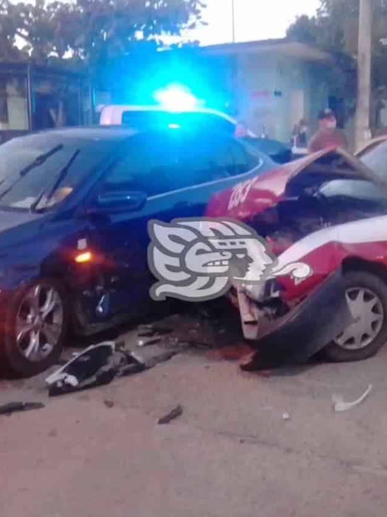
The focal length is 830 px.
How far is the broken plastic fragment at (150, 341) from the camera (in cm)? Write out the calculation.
Endpoints: (136, 342), (161, 339)
True span ≈ 19.8 cm
Span in pixels = √((161 - 136)² + (342 - 339)²) = 25 px
Depth = focal length · true span / span in pixels = 830 · 19.8 / 25 = 657.4 cm
